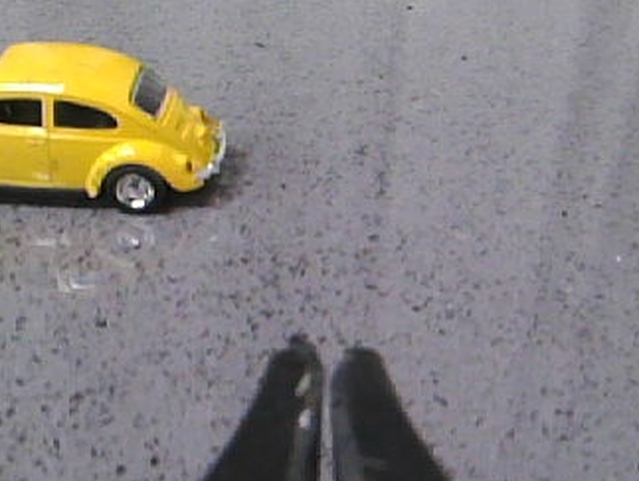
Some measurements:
A string stretched from the point at column 456, row 88 to the point at column 268, row 46 would measure 0.086 metres.
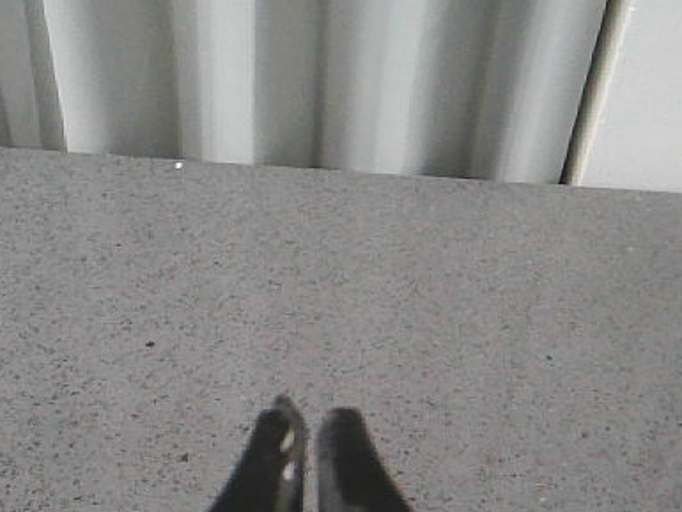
A string stretched from the point at column 4, row 61 to the point at column 465, row 178 would measure 0.397 metres.
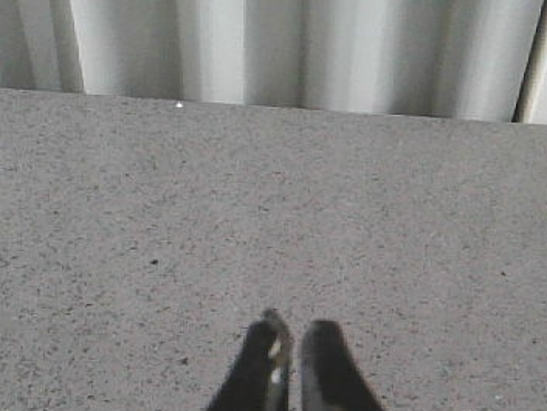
A string stretched from the point at column 174, row 400 to the point at column 425, row 132 would measure 0.345 metres.
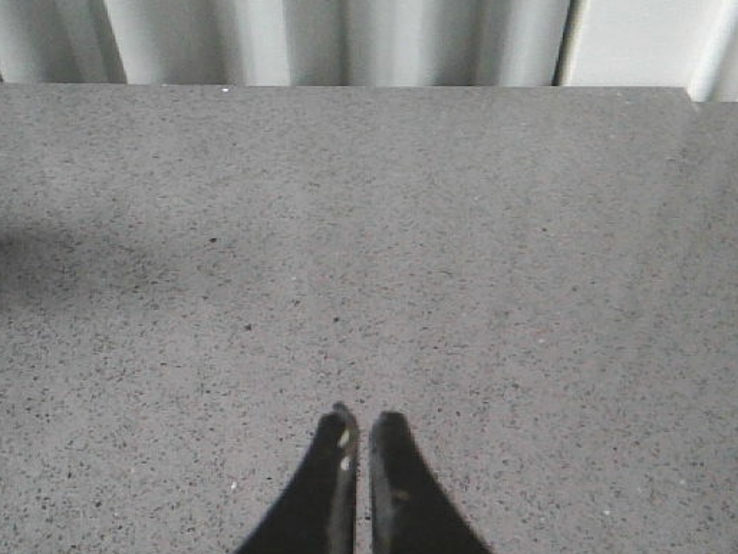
A string stretched from the point at column 5, row 124 to the point at column 289, row 517 would measure 0.655 metres.
